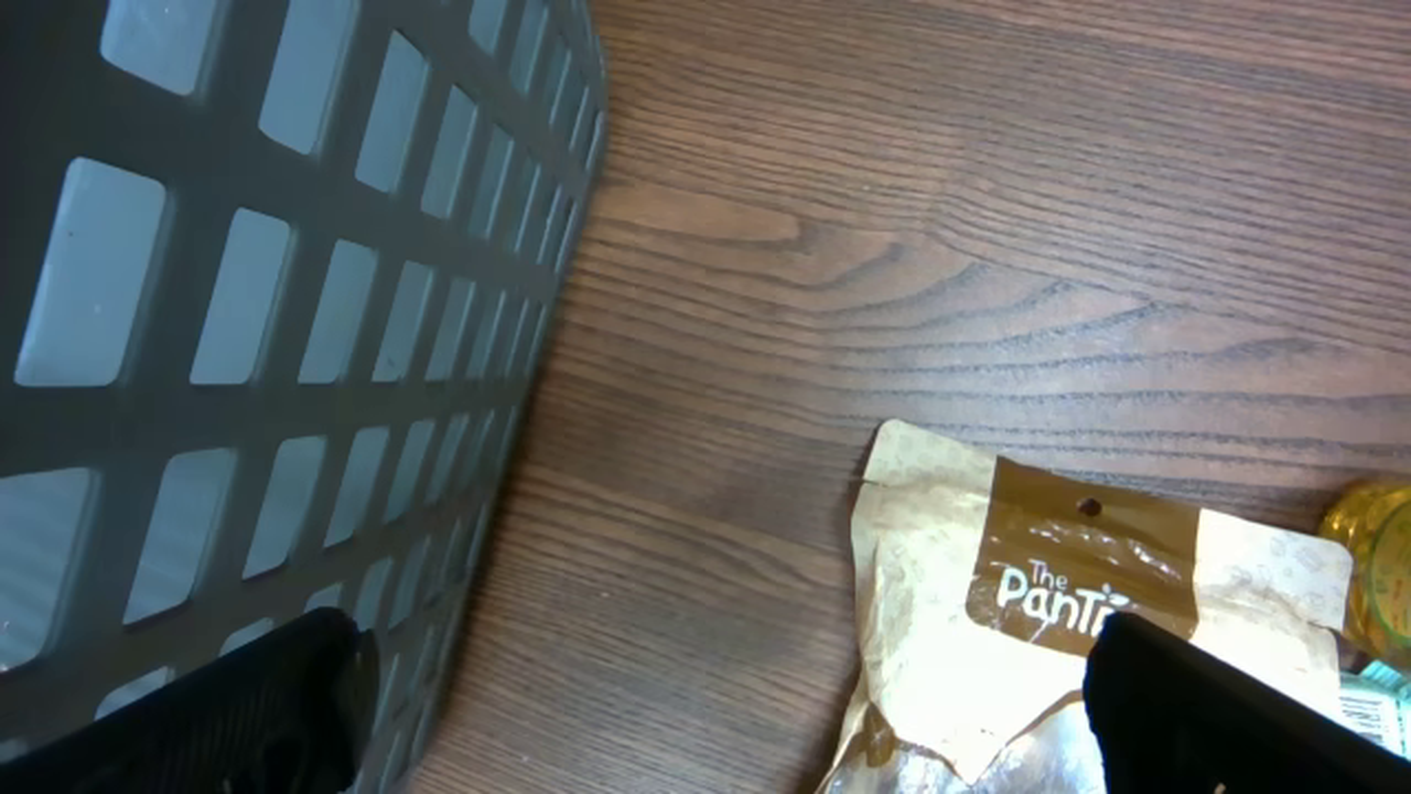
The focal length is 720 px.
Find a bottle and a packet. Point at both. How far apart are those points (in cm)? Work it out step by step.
Bottle: at (1370, 517), depth ≈ 23.0 cm
Packet: at (1006, 552), depth ≈ 24.1 cm
Offset in the image plane ≈ 11.5 cm
Depth offset = 24.1 - 23.0 = 1.1 cm
Straight-line distance = √(offset in the image plane² + depth offset²) = √(11.5² + 1.1²) = 11.6 cm
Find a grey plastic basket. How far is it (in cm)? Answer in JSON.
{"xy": [300, 166], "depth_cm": 11.6}
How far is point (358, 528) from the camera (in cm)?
17.6
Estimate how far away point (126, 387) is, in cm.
9.6
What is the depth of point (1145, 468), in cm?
25.9
